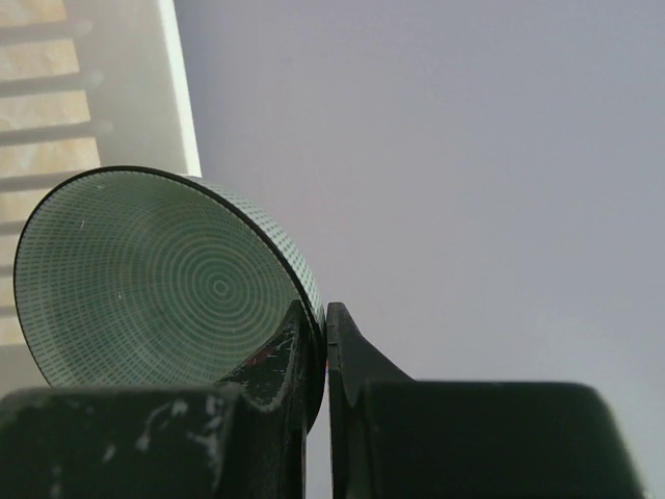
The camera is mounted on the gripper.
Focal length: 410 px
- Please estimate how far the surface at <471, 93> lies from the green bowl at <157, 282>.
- Around 17.3 inches.
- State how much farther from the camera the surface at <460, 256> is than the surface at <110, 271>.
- Around 14.2 inches.
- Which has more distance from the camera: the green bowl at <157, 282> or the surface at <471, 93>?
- The surface at <471, 93>.
